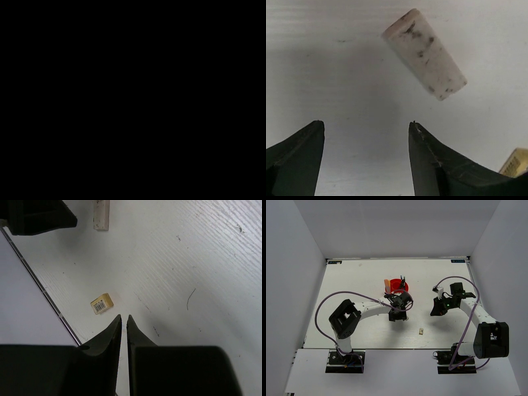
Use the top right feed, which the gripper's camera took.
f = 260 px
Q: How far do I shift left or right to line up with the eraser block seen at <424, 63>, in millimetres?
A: right 33 mm
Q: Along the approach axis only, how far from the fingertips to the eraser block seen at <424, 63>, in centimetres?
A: 2.4 cm
